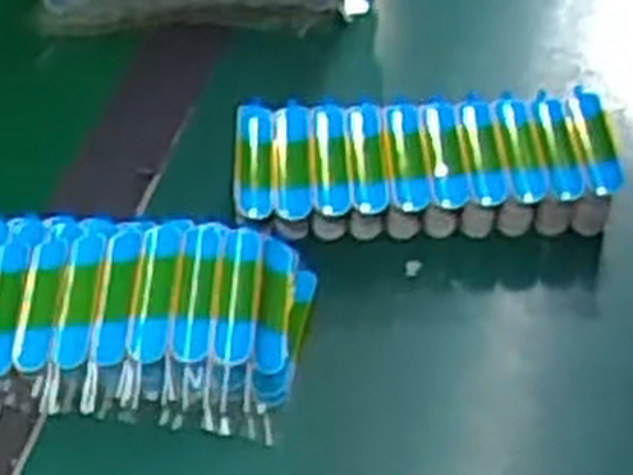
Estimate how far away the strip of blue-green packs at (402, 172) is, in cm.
51.1
